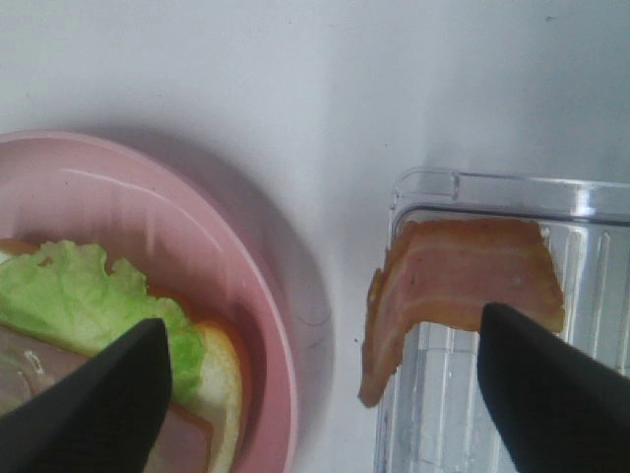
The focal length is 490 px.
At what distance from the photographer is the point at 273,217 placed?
8.69 inches

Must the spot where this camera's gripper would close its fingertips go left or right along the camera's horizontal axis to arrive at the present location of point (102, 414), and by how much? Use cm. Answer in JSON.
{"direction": "left", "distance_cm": 3.7}

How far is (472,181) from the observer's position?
8.01 inches

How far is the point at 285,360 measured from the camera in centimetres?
19.4

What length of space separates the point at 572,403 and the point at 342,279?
0.14 m

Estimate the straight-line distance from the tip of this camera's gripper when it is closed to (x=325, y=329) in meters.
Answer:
0.10

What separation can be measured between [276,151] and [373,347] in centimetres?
11.5

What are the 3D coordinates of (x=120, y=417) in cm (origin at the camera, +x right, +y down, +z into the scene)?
(-3.7, 3.7, 9.4)

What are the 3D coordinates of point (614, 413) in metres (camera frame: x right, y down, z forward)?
(0.044, 0.028, 0.073)

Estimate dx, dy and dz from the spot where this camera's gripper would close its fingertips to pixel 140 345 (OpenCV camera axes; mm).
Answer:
(-36, -5, -18)

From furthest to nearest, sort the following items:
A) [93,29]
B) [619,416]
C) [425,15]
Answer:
[93,29]
[425,15]
[619,416]

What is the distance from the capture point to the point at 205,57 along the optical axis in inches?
8.58

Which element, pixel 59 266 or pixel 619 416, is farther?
pixel 59 266

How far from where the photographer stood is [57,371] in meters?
0.21

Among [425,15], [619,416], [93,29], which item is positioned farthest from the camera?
[93,29]

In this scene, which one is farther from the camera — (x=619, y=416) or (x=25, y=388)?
(x=25, y=388)

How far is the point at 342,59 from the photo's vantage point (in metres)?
0.21

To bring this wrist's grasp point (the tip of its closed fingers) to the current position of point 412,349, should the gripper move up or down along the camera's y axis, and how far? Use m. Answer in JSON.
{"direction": "down", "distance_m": 0.025}

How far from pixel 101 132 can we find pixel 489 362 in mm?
196

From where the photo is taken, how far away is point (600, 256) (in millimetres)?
198

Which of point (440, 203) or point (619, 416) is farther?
point (440, 203)

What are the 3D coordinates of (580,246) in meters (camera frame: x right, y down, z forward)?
(0.106, 0.011, 0.199)

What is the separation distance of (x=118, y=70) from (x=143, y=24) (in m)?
0.02

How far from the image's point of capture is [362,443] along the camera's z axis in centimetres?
22.4

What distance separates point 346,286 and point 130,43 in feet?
0.48

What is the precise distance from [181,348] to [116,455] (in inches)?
4.51

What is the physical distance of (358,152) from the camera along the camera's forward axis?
0.21 metres
